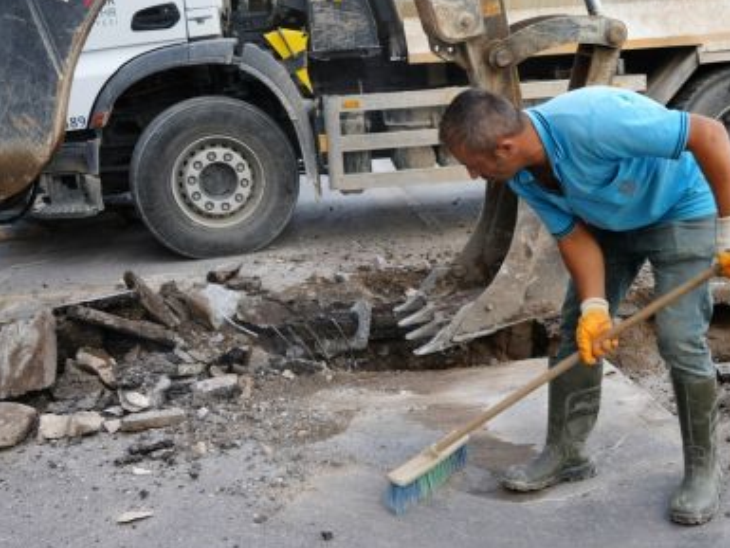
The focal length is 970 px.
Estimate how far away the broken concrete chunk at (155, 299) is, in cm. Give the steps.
Edge pixels: (124, 271), (176, 328)
Actual size ≈ 38.5 cm
Apparent size = √((176 - 124)² + (328 - 271)²) = 77 px
Depth = focal length × actual size / apparent size = 970 × 38.5 / 77 = 485.0 cm
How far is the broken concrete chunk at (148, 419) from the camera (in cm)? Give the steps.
Edge pixels: (119, 425), (187, 414)
Actual size ≈ 27.7 cm
Apparent size = √((187 - 119)² + (425 - 414)²) = 69 px
Depth = focal length × actual size / apparent size = 970 × 27.7 / 69 = 389.4 cm
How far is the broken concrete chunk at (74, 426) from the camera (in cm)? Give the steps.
Edge pixels: (37, 428), (103, 424)
Actual size ≈ 26.4 cm
Apparent size = √((103 - 37)² + (428 - 424)²) = 66 px
Depth = focal length × actual size / apparent size = 970 × 26.4 / 66 = 388.0 cm
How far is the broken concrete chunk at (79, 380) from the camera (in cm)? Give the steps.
Edge pixels: (64, 364), (106, 390)
Actual size ≈ 21.4 cm
Apparent size = √((106 - 64)² + (390 - 364)²) = 49 px
Depth = focal length × actual size / apparent size = 970 × 21.4 / 49 = 423.6 cm
